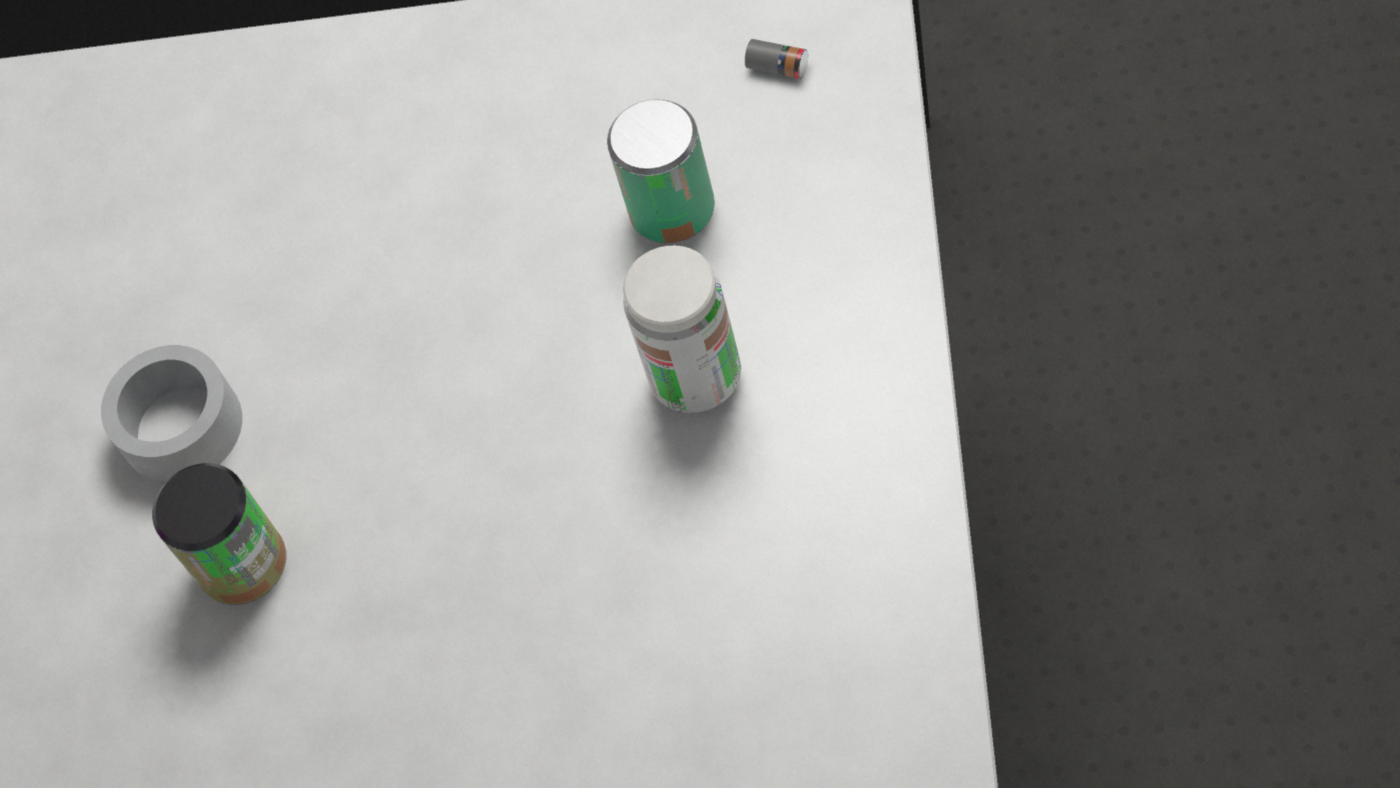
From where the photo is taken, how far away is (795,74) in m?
1.956

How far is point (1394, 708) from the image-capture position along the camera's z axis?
231.2 centimetres

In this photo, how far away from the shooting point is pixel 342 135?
2.012 meters

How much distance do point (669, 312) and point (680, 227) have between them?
0.632 feet

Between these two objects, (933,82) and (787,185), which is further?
(933,82)

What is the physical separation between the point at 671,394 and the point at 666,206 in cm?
16.3

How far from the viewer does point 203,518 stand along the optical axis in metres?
1.717

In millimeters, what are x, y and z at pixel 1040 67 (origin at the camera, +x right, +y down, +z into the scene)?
(412, -395, 2753)

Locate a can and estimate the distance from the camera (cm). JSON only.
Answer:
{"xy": [661, 170], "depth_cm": 181.3}

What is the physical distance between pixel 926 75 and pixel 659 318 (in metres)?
1.156

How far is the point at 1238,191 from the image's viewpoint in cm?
263.0

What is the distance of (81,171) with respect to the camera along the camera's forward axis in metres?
2.035

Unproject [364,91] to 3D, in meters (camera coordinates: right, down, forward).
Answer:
(-0.300, -0.270, 2.032)

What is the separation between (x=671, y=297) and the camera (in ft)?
5.625

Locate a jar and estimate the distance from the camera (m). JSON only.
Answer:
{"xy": [681, 329], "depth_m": 1.713}

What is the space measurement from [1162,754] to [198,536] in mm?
1079

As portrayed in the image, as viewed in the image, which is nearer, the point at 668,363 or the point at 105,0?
the point at 668,363

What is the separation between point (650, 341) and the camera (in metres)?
1.729

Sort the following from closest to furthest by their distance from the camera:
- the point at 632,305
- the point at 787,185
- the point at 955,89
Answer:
the point at 632,305, the point at 787,185, the point at 955,89
